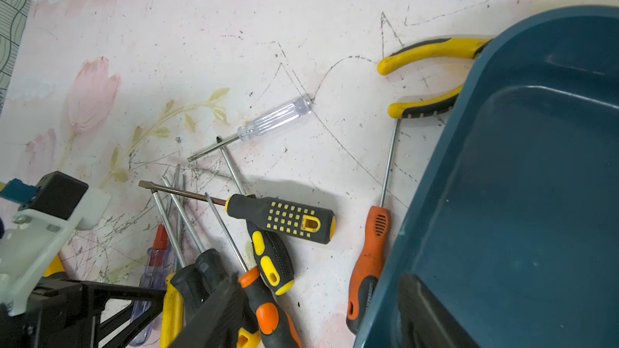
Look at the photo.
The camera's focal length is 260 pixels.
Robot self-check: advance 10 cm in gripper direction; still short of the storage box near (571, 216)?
no
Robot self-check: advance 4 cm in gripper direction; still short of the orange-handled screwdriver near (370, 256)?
yes
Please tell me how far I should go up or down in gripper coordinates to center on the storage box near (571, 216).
down 1.1 in
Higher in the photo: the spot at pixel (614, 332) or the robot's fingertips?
the robot's fingertips
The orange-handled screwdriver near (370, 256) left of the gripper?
no
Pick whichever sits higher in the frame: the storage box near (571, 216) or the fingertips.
the storage box near (571, 216)
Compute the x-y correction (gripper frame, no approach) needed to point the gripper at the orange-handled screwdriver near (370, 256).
right 1.5 in, down 2.6 in
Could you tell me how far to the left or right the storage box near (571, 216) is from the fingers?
right 6.5 in
